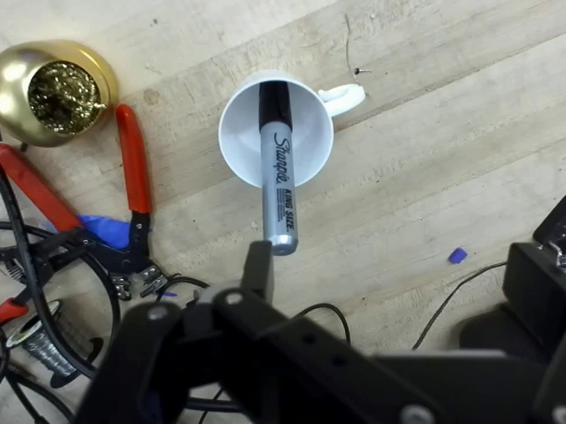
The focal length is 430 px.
the surface at <317, 22> depth estimate: 32.5 cm
the marker at <279, 171> depth estimate: 27.1 cm
the surface at <253, 253> depth estimate: 14.4 cm
the surface at <252, 288> depth estimate: 12.4 cm
the surface at <483, 26> depth estimate: 33.3 cm
the surface at <160, 30> depth estimate: 32.2 cm
distance camera to the surface at <445, 158>: 37.6 cm
